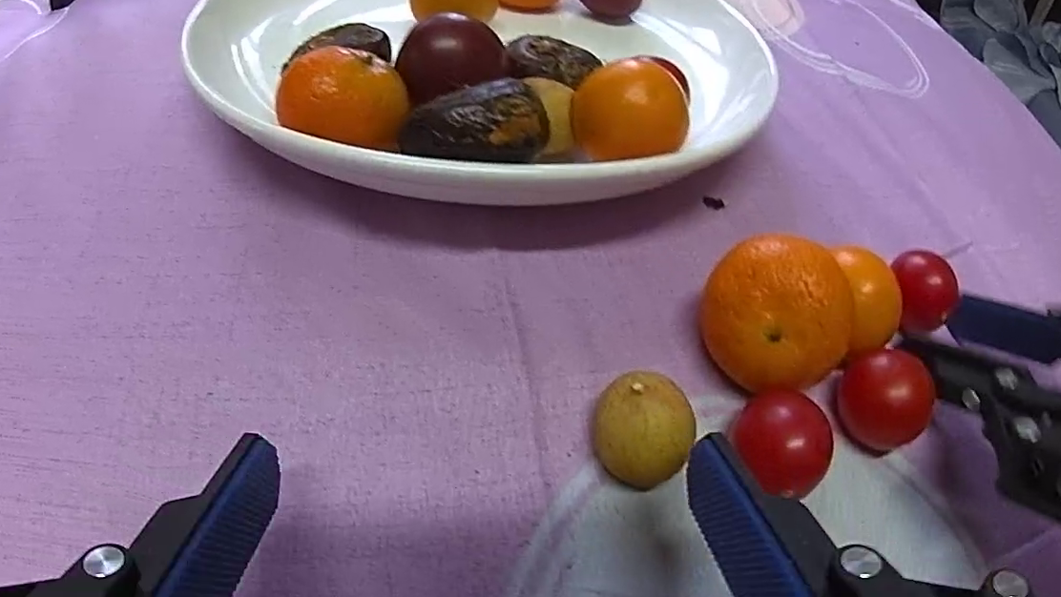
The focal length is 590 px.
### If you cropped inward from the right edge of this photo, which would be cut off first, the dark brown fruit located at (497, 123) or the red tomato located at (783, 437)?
the red tomato

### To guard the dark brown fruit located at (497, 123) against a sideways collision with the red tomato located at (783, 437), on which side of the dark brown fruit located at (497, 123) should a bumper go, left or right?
right

